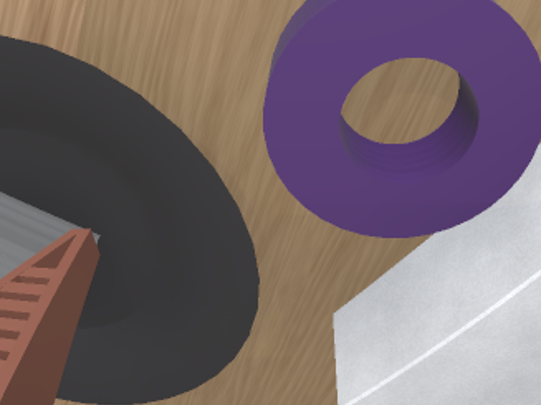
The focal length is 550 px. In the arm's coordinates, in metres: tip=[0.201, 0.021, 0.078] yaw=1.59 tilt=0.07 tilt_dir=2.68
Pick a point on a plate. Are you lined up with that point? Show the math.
Plate: pixel (70, 171)
Going straight down, the gripper lands at: (324, 138)
Gap right in the image ≈ -0.071 m
Gap up in the image ≈ -0.017 m
Image right, in the arm's axes = (cos(yaw), sin(yaw)) = (cos(1.59), sin(1.59)) = (-0.019, 1.000)
Image up, in the arm's axes = (-sin(yaw), cos(yaw)) = (-1.000, -0.019)
Move = gap right × image right + gap up × image up = -0.071 × (-0.019, 1.000) + (-0.017) × (-1.000, -0.019) = (0.018, -0.071) m
Target = tip + move = (0.201, 0.021) + (0.018, -0.071) = (0.219, -0.050) m
Length of the move = √(0.018² + (-0.071)²) = 0.073 m
Lined up (within 0.02 m)? 0.073 ≥ 0.02, so no
